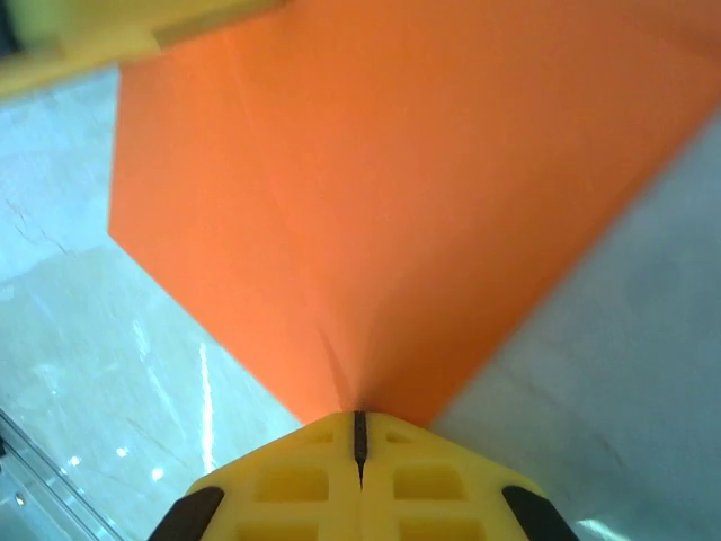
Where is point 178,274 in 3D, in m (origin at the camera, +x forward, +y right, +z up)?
(0.112, -0.045, -0.001)

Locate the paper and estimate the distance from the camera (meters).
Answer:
[394,192], 0.071 meters

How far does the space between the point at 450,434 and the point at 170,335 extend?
0.271 feet

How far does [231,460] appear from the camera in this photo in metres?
0.131

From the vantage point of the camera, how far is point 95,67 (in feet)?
0.157

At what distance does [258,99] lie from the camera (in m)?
0.079

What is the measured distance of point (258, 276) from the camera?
96 mm

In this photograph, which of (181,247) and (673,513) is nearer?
(673,513)

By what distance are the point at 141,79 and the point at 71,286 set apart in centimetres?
8.9

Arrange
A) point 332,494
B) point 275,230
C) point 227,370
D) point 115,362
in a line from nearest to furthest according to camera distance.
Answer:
point 332,494 < point 275,230 < point 227,370 < point 115,362

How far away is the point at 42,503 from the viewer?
0.912ft

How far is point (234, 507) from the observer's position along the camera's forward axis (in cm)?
5.9

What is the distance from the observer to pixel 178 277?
0.369ft

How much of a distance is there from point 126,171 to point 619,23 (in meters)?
0.105

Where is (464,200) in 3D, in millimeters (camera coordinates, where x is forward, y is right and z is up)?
(65, 16, 11)

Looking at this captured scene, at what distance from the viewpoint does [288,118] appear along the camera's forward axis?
77 millimetres

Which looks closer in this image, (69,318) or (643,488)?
(643,488)

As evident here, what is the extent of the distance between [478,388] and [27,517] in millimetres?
381
